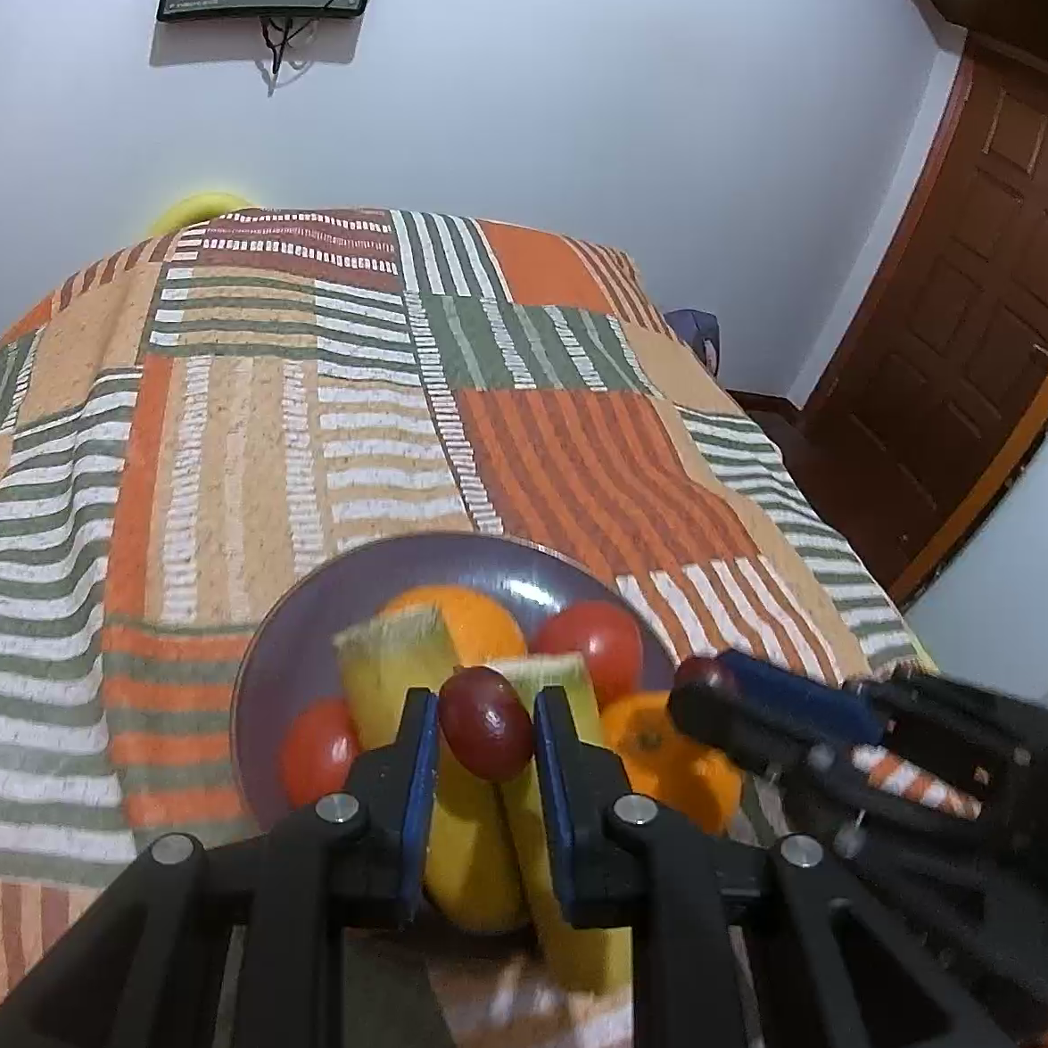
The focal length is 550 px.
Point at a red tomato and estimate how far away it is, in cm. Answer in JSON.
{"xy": [600, 631], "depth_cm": 21.2}
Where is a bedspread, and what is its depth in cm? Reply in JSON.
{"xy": [70, 535], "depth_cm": 22.4}
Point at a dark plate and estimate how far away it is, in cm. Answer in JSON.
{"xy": [288, 668], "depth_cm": 20.5}
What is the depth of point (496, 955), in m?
0.153
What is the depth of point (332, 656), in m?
0.218
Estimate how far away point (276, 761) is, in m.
0.181
